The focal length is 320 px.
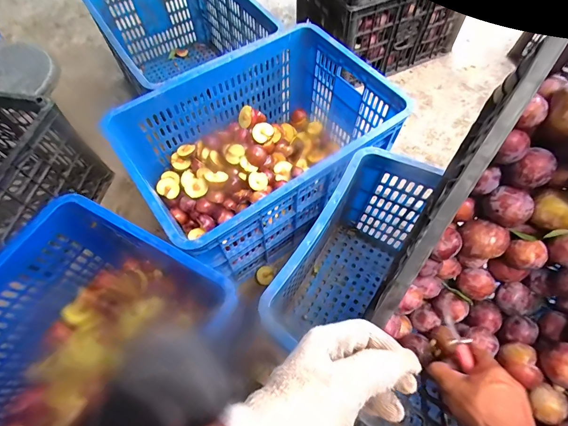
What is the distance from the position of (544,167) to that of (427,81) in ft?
2.819

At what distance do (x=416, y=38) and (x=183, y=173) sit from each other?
913 millimetres

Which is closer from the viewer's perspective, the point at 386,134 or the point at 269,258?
the point at 386,134

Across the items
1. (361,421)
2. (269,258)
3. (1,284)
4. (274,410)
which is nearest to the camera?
(274,410)

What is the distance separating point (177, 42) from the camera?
121.0 centimetres

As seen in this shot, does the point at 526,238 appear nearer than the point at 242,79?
Yes

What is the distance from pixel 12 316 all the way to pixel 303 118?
83.8cm

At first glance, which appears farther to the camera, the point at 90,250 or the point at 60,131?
the point at 60,131

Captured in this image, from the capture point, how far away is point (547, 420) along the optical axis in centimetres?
42.8

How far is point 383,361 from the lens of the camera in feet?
0.779

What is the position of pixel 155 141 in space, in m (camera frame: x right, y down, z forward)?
(-0.303, -0.168, 0.742)

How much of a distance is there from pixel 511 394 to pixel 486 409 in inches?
1.78

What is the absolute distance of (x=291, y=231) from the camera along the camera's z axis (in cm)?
73.4

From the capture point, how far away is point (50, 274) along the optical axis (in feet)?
1.920

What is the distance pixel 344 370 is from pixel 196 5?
1.331m

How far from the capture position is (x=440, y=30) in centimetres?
109.9

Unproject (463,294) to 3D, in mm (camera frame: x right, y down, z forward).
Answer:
(290, 132, 513)

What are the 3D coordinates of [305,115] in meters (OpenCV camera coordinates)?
(0.067, -0.304, 0.984)

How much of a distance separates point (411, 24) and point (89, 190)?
110.1cm

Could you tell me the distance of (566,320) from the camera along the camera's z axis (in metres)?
0.469

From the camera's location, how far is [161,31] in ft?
3.783

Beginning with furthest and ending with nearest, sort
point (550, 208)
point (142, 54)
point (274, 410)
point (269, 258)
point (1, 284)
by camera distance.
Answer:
1. point (142, 54)
2. point (269, 258)
3. point (1, 284)
4. point (550, 208)
5. point (274, 410)

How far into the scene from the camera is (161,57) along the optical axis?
1205mm
